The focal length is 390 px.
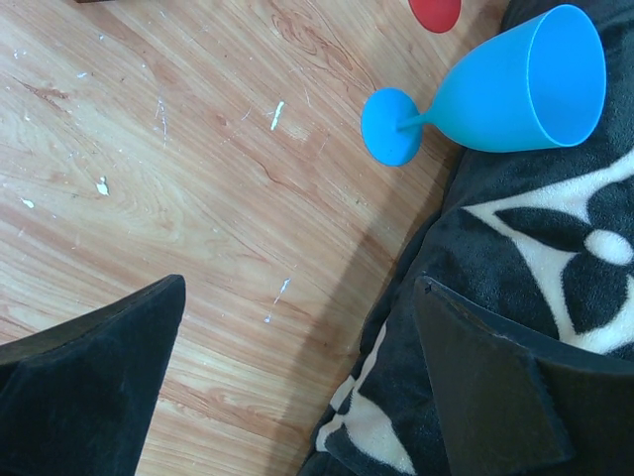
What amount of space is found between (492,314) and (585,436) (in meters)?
0.05

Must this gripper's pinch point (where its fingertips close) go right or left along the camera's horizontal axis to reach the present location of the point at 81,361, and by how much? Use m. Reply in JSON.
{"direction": "left", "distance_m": 0.045}

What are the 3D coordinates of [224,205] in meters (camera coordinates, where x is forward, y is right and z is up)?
(0.303, -0.070, 0.023)

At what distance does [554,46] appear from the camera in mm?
255

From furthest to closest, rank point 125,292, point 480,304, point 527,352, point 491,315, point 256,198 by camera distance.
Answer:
1. point 256,198
2. point 125,292
3. point 480,304
4. point 491,315
5. point 527,352

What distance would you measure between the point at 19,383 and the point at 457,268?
0.854 ft

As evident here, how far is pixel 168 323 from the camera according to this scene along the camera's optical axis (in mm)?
134

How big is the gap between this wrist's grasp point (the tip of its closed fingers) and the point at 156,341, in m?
0.05

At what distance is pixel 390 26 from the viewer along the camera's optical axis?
0.37 m

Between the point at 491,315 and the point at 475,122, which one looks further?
the point at 475,122

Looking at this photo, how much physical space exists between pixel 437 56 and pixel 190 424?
1.362 feet

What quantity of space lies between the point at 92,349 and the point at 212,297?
21.7 cm

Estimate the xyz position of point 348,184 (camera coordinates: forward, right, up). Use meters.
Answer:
(0.356, 0.031, 0.046)

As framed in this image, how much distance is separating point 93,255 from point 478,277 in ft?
0.86

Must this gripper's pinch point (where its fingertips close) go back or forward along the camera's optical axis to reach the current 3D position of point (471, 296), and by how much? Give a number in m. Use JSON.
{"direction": "forward", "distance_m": 0.107}

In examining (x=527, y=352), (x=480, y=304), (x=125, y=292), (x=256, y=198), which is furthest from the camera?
(x=256, y=198)

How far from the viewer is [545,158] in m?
0.27

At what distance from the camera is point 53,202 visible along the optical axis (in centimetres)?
24.9

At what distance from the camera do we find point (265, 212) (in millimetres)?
320

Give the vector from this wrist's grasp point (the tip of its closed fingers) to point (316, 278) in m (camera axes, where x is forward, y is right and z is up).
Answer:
(0.197, 0.009, -0.019)

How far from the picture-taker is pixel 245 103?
30.6 cm

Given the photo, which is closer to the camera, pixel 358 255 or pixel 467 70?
pixel 467 70

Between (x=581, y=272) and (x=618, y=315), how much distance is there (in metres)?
0.03

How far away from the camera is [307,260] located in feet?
1.12

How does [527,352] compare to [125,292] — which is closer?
[527,352]

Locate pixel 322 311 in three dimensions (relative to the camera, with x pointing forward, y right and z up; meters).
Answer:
(0.351, 0.008, -0.069)

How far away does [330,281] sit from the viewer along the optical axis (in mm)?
353
